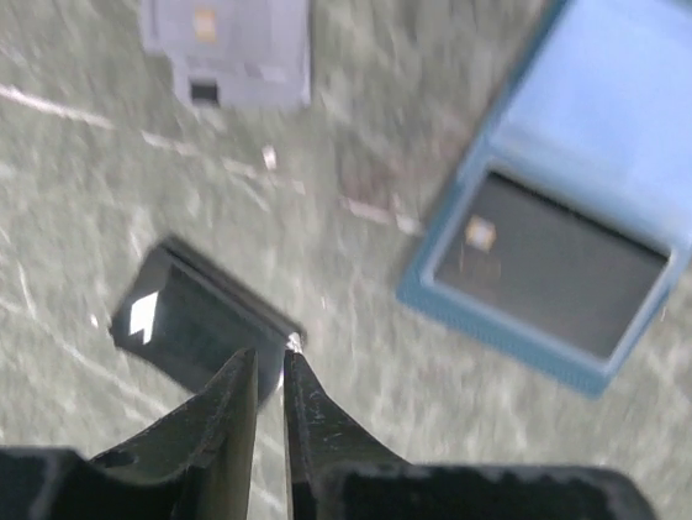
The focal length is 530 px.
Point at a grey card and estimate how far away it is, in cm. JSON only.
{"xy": [258, 56], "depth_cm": 21.9}
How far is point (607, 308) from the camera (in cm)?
22.9
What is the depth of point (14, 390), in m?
0.305
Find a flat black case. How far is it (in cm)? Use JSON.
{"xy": [196, 319], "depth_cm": 26.1}
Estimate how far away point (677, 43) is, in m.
0.194
